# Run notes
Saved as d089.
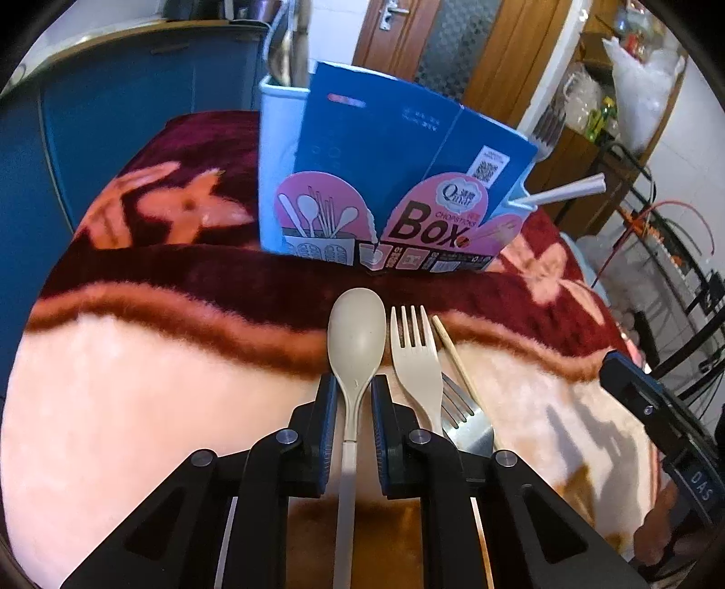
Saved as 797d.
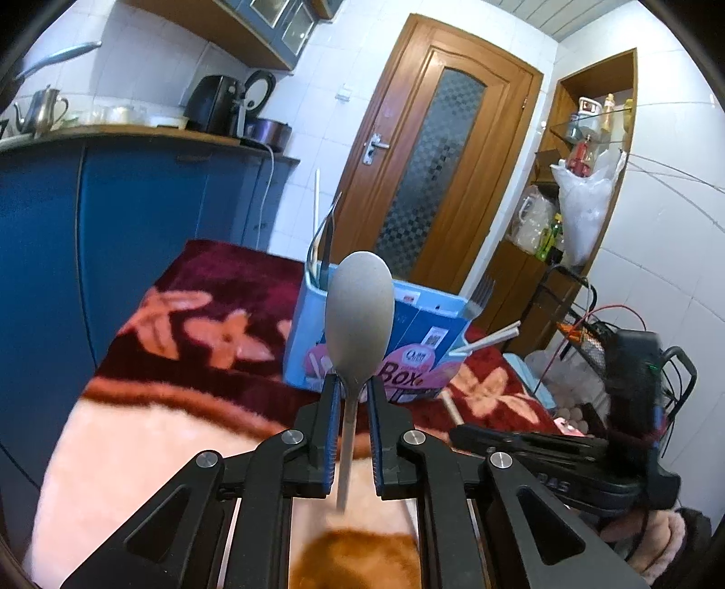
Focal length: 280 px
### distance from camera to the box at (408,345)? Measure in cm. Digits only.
23.9

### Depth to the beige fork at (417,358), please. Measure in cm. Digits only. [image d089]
14.4

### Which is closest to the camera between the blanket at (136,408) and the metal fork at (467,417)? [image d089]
blanket

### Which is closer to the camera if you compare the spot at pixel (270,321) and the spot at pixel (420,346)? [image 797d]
spot at pixel (420,346)

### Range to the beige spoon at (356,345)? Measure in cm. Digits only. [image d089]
12.8

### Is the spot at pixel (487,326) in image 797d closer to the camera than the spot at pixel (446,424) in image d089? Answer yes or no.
no

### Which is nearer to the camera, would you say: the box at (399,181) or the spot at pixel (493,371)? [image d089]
box at (399,181)

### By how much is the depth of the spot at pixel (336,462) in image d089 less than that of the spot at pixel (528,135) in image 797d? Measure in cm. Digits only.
103.8

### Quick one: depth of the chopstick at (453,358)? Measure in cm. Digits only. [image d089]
14.9

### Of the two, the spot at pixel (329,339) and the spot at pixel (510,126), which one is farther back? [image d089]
spot at pixel (510,126)

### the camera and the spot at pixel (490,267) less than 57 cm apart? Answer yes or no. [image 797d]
no

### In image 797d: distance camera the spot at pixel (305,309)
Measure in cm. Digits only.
22.3

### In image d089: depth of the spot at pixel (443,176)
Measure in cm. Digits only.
12.5

